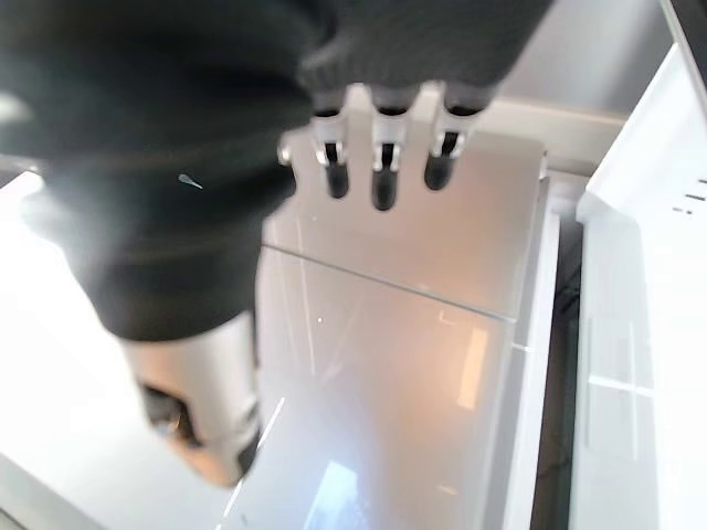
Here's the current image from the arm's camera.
closer to viewer the surface at column 224, row 410 vs the surface at column 95, row 283	The surface at column 95, row 283
closer to viewer the surface at column 387, row 107 vs the surface at column 217, row 378	The surface at column 217, row 378
the surface at column 231, row 125 depth estimate	0.054 m
the surface at column 347, row 69 observed depth	0.072 m
the surface at column 97, row 300 camera depth	0.068 m
3D distance between the surface at column 224, row 410 and the surface at column 95, row 283	0.041 m
